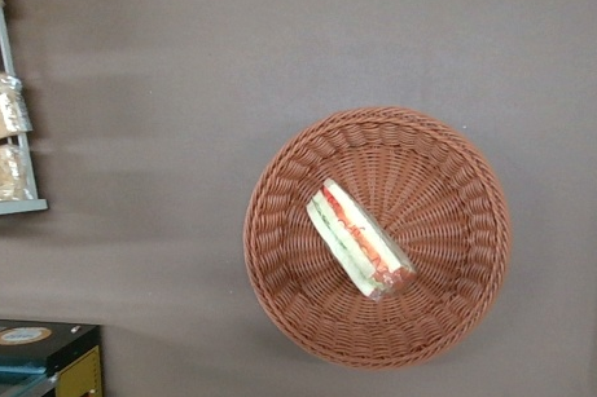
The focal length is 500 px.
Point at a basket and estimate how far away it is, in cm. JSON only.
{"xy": [377, 327], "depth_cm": 61.4}
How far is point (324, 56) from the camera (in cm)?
56.8
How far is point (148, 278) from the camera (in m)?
0.63
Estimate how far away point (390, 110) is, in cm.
52.2
